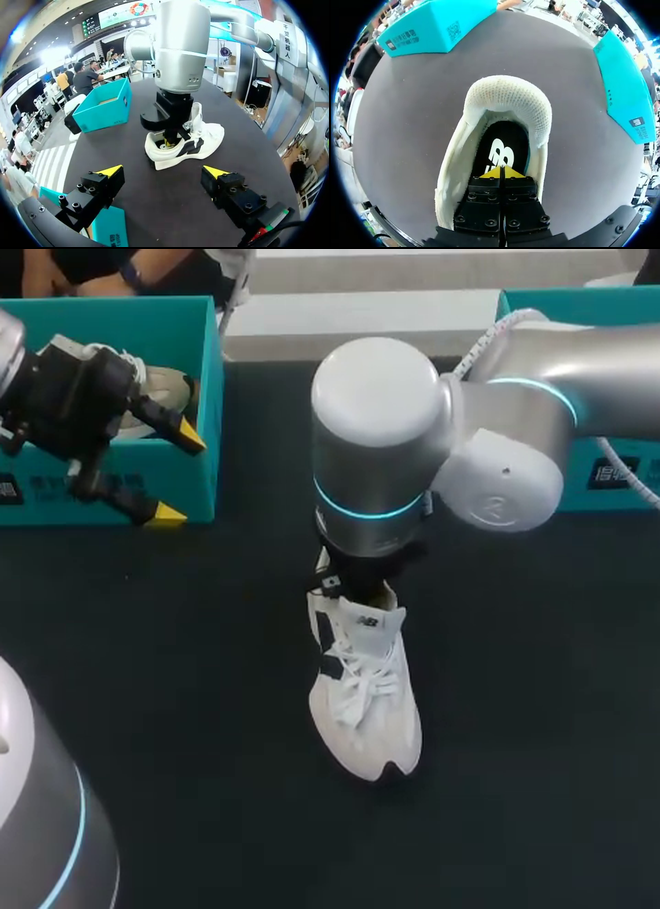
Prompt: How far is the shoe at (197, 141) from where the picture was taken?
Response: About 11.9 in.

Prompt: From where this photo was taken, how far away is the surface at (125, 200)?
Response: That's 10.4 in.

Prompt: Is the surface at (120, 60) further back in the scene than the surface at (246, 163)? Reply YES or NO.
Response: YES

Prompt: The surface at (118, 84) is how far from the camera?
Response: Looks like 28.8 in.

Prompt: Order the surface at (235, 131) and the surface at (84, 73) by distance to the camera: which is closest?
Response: That would be the surface at (235, 131).

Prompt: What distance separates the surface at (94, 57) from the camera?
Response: Estimated at 145.2 in.

